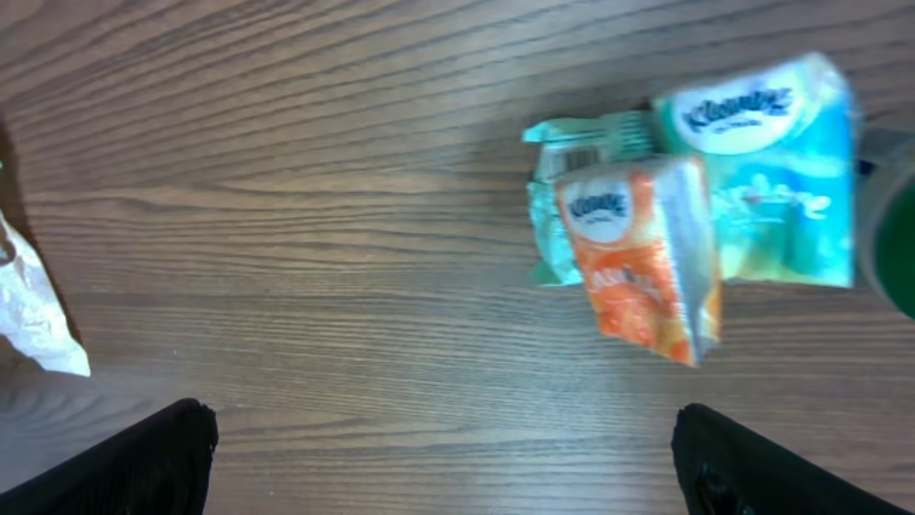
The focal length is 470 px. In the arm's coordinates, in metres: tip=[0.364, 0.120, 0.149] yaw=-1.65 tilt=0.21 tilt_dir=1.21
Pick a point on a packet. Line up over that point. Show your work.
Packet: pixel (634, 205)
Where the gripper would land: (518, 216)
Offset right in the image ~ 0.043 m
Offset up in the image ~ 0.026 m
Image right, in the arm's axes = (cos(yaw), sin(yaw)) = (cos(-1.65), sin(-1.65)) = (-0.079, -0.997)
Image up, in the arm's axes = (-sin(yaw), cos(yaw)) = (0.997, -0.079)
Move = offset right * image right + offset up * image up = 0.043 * (-0.079, -0.997) + 0.026 * (0.997, -0.079) = (0.023, -0.045) m
Target = tip + move = (0.364, 0.120) + (0.023, -0.045) = (0.387, 0.075) m
Distance to move = sqrt(0.023**2 + (-0.045)**2) = 0.051 m
Lined up already (within 0.02 m)? 0.051 >= 0.02, so no
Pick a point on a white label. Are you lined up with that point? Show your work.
White label: pixel (735, 115)
Where the gripper would land: (518, 216)
Offset right in the image ~ 0.072 m
Offset up in the image ~ 0.056 m
Image right, in the arm's axes = (cos(yaw), sin(yaw)) = (cos(-1.65), sin(-1.65)) = (-0.079, -0.997)
Image up, in the arm's axes = (-sin(yaw), cos(yaw)) = (0.997, -0.079)
Move = offset right * image right + offset up * image up = 0.072 * (-0.079, -0.997) + 0.056 * (0.997, -0.079) = (0.050, -0.076) m
Target = tip + move = (0.364, 0.120) + (0.050, -0.076) = (0.414, 0.044) m
Distance to move = sqrt(0.050**2 + (-0.076)**2) = 0.091 m
Lined up (within 0.02 m)? 0.091 >= 0.02, so no
